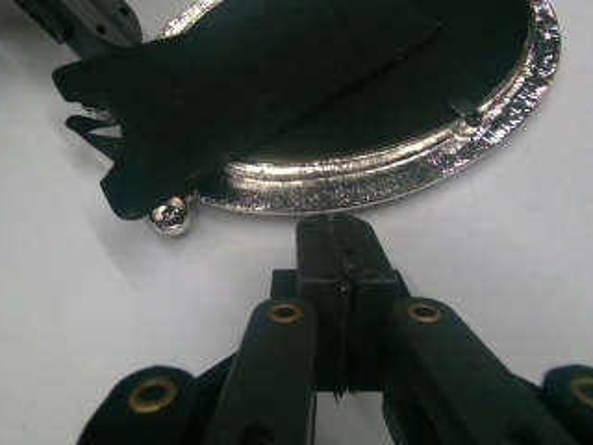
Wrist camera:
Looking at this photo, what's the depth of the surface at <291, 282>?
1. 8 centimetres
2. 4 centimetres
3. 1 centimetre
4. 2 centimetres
1.
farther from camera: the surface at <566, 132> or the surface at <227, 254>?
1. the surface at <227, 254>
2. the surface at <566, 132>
2.
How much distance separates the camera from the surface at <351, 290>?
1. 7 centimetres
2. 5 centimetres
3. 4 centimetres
1.
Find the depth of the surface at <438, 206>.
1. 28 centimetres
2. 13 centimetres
2.
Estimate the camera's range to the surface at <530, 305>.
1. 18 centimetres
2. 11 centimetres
2.
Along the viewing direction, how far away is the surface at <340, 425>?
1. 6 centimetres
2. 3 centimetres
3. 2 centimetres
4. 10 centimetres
4.
